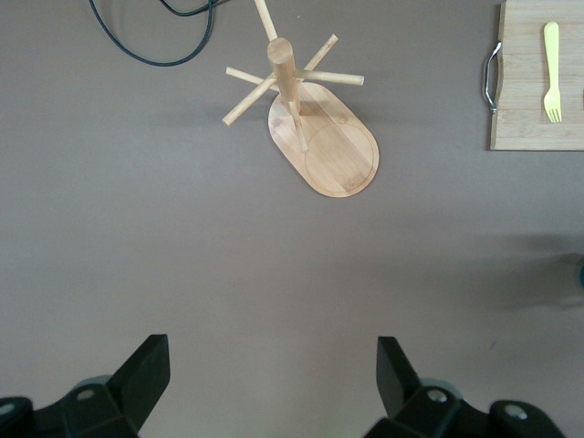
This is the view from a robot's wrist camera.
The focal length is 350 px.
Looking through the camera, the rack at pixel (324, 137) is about 613 mm away.
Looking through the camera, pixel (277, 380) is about 682 mm away.
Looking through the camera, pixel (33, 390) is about 703 mm away.
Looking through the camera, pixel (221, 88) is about 618 mm away.
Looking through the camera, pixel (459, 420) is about 98 mm away.
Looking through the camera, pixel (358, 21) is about 596 mm away.
